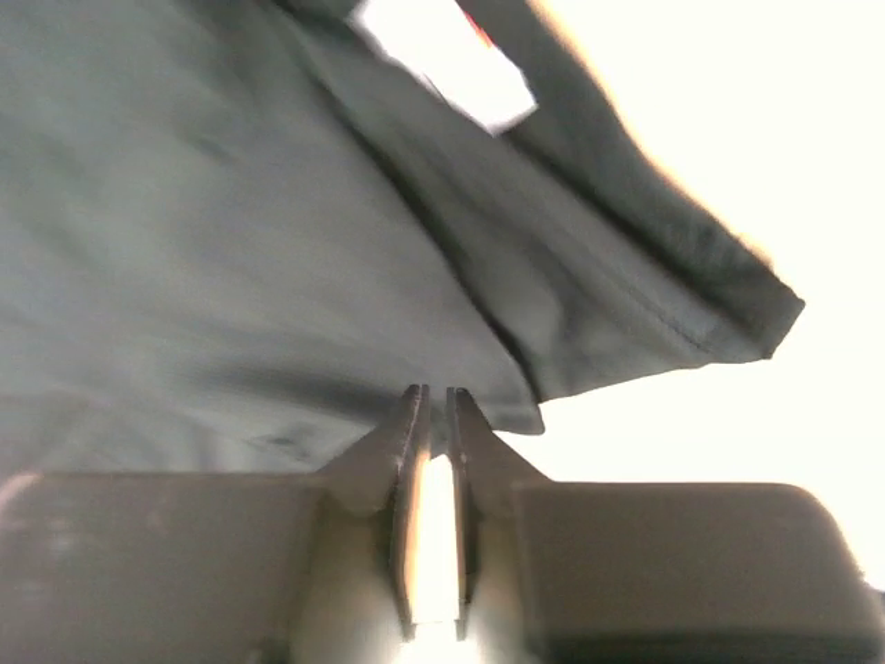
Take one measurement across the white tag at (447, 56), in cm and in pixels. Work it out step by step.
True size ≈ 1.7 cm
Opposite edges: (421, 82), (478, 27)
Apparent size = √((478 − 421)² + (82 − 27)²) = 79 px
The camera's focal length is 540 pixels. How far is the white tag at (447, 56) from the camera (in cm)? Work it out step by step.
Distance from the camera = focal length × true size / apparent size = 540 × 1.7 / 79 = 11.6 cm
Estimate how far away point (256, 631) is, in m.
0.042
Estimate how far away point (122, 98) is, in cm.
14.7
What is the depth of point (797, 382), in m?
0.162
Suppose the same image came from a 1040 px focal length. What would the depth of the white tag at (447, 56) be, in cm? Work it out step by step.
Distance from the camera = focal length × true size / apparent size = 1040 × 1.7 / 79 = 22.4 cm
